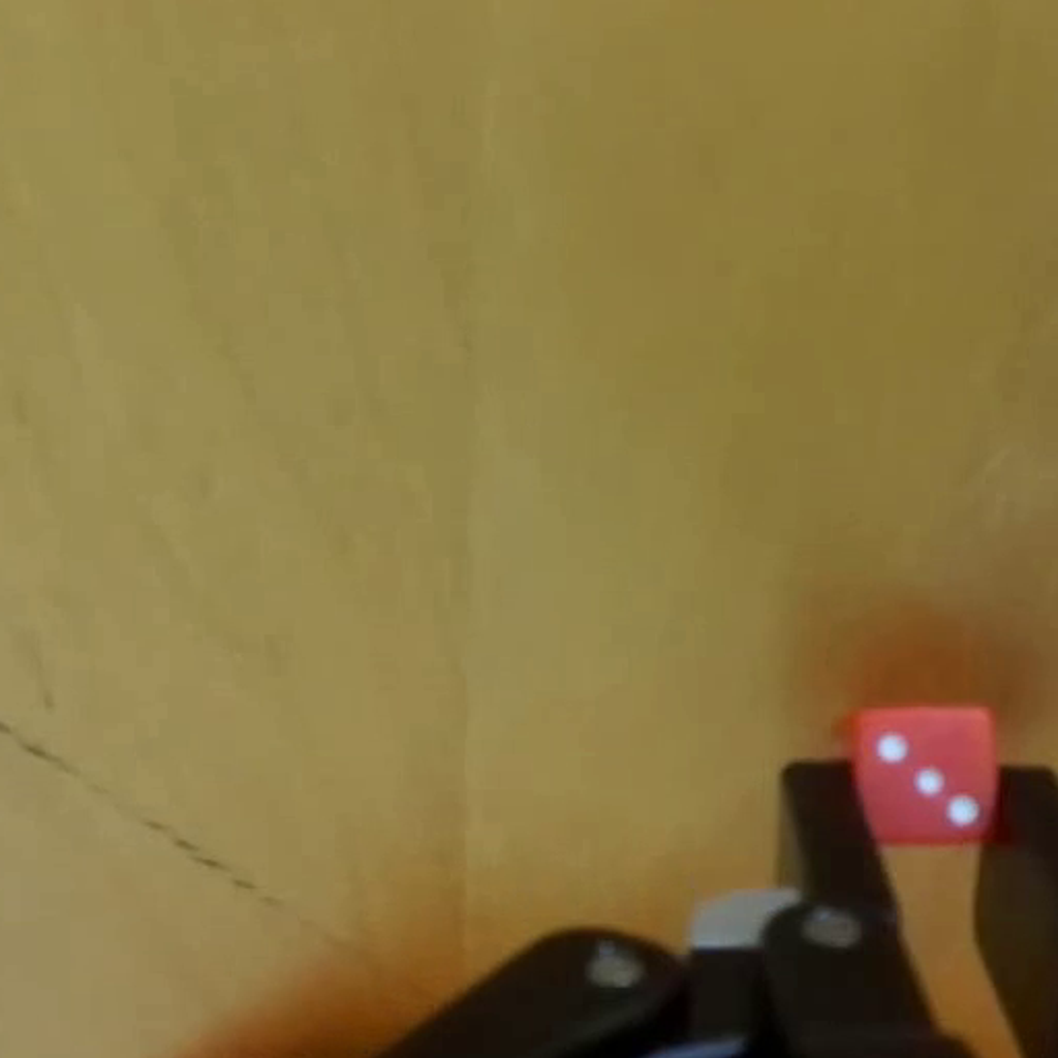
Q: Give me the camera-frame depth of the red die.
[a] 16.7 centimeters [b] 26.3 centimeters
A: [a]
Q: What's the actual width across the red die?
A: 1.6 centimeters
